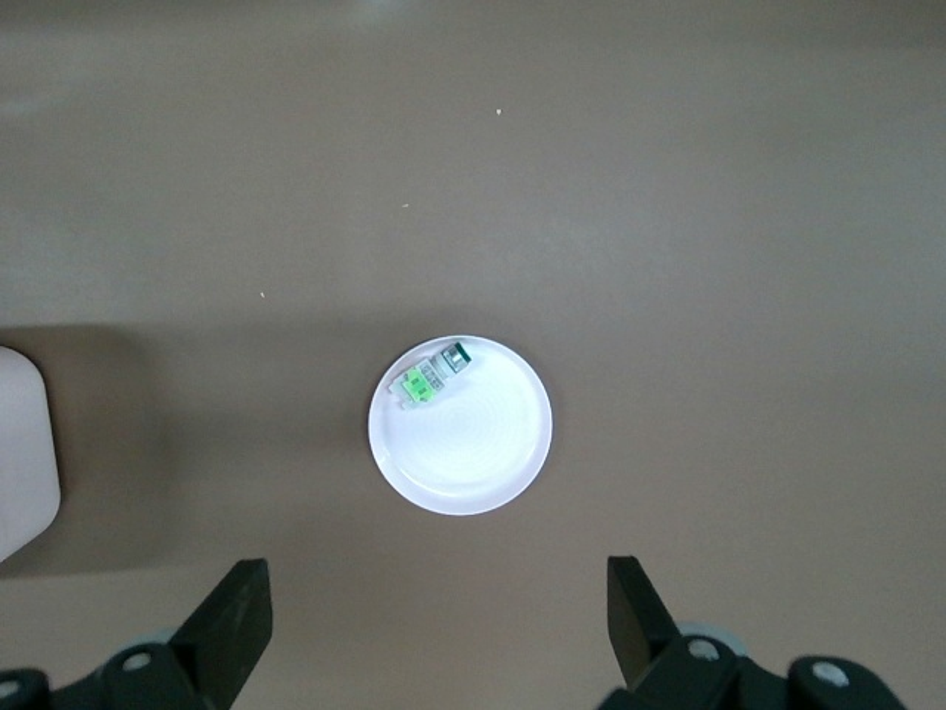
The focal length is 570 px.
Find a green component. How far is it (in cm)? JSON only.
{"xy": [416, 383], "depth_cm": 55.6}
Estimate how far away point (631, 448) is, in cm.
60.5
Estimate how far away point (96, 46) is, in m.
0.535
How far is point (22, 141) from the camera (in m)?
0.542
